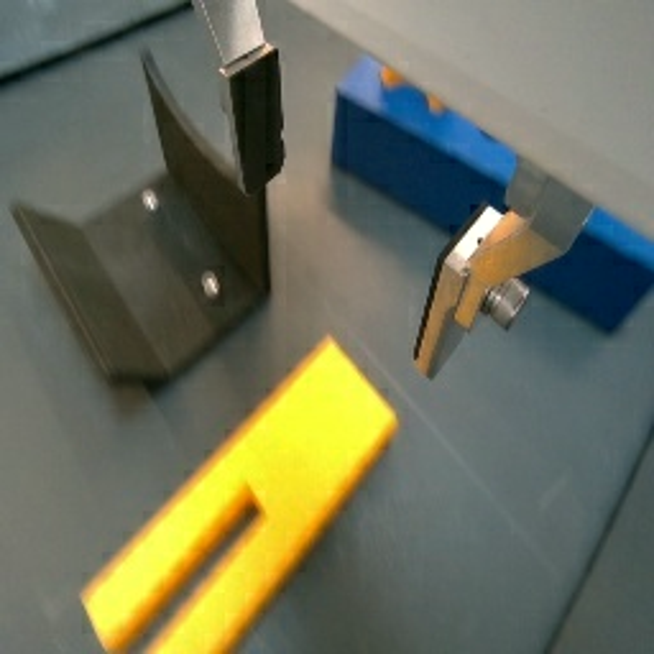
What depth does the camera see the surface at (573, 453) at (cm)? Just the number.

23.1

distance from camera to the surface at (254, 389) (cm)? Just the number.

23.7

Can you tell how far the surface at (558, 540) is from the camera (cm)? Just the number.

20.9

